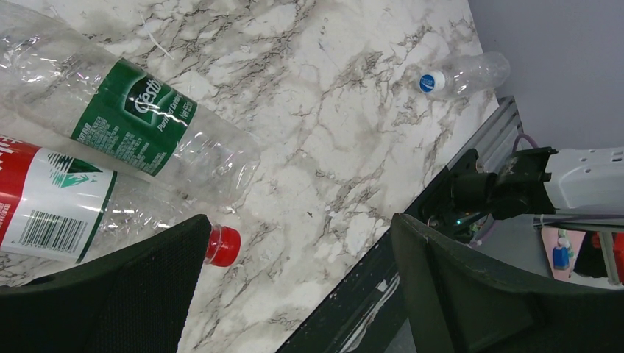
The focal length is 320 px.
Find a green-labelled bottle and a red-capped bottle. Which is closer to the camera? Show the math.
Green-labelled bottle: at (132, 110), depth ≈ 19.9 cm
Red-capped bottle: at (59, 205), depth ≈ 17.4 cm
Compare the depths: 17.4 < 19.9
Closer to the camera: red-capped bottle
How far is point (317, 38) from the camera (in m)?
0.371
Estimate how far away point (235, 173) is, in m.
0.242
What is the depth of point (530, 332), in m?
0.059
